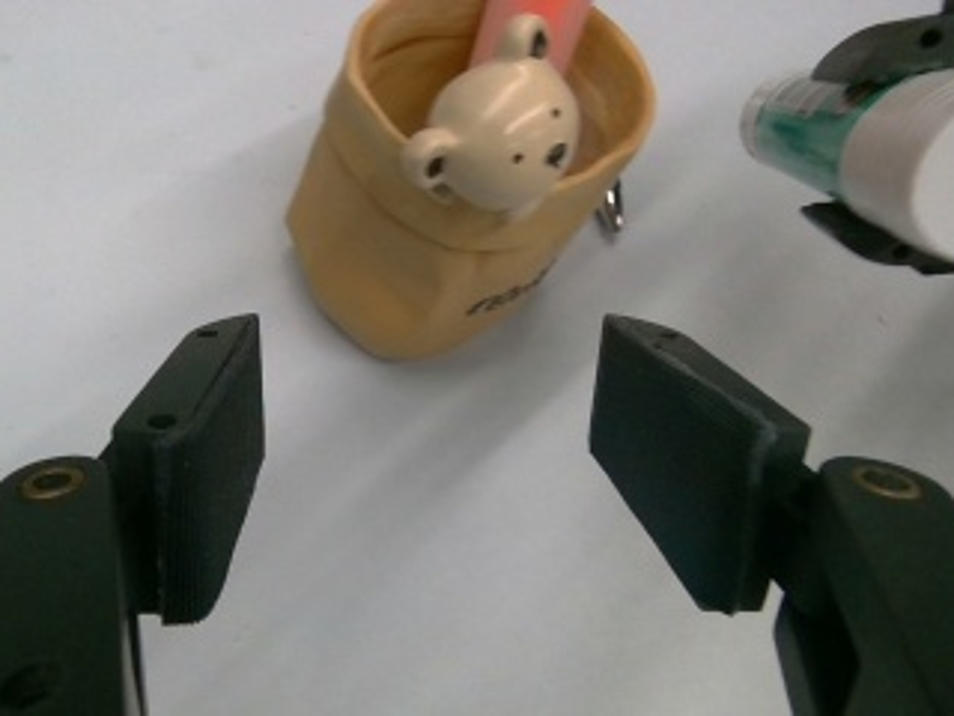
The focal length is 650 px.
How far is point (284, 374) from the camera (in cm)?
19.1
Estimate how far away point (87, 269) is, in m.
0.19
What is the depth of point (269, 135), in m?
0.22
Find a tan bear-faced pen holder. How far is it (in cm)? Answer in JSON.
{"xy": [424, 267], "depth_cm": 15.4}
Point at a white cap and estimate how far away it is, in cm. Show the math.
Pixel: (928, 168)
Endpoints: (930, 73), (930, 255)
Size in the image = 255 - 73 = 182 px
Real size: about 3.1 cm
Depth = focal length * real size / size in the image = 650 * 3.1 / 182 = 11.1 cm
